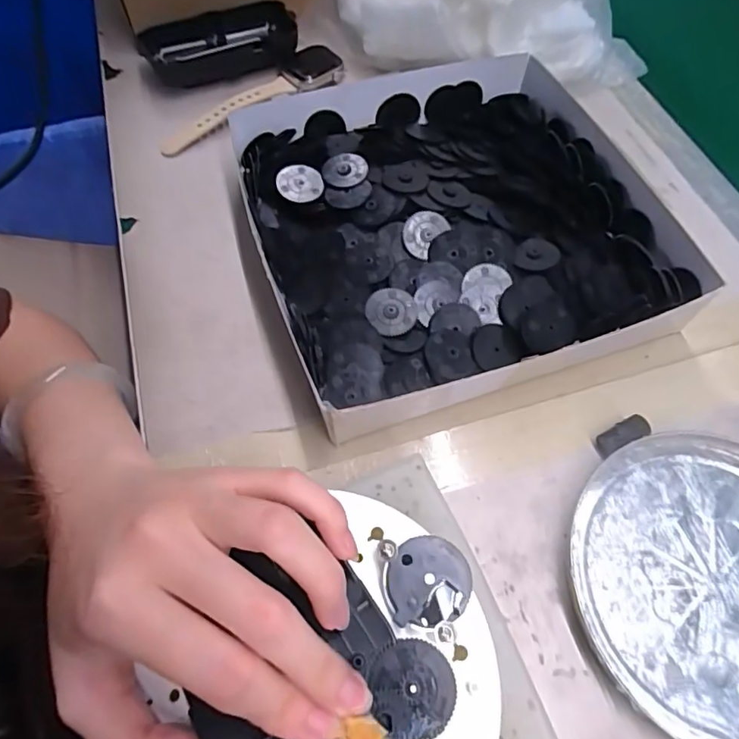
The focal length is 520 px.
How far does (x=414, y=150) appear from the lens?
0.314m

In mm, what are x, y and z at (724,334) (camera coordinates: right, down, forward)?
(195, -19, 283)

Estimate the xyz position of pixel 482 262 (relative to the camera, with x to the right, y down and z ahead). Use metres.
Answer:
(0.060, -0.057, 0.273)

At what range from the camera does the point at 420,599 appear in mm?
176

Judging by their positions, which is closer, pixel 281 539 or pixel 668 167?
pixel 281 539

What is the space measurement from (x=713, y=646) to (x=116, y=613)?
0.227 meters

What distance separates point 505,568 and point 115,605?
158 mm

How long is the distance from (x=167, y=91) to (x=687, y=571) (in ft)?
1.453

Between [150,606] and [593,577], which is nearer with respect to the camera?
[150,606]

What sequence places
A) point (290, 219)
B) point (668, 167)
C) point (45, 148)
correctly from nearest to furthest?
point (290, 219)
point (668, 167)
point (45, 148)

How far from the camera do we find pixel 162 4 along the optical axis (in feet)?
1.209

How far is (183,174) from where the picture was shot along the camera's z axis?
13.26 inches

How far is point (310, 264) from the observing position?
281 millimetres

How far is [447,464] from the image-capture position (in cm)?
24.8

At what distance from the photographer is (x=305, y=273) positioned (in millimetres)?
279

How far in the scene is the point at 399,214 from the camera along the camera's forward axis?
28.5 centimetres

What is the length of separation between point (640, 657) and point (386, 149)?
291 mm

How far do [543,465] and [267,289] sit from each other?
0.170 metres

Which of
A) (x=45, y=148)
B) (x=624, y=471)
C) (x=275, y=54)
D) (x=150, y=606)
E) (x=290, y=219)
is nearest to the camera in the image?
(x=150, y=606)

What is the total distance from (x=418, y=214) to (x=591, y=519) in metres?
0.177

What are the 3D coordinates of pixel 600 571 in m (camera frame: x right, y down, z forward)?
(0.101, 0.089, 0.226)

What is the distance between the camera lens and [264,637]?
0.137 meters

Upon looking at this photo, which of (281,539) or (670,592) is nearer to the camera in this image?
(281,539)
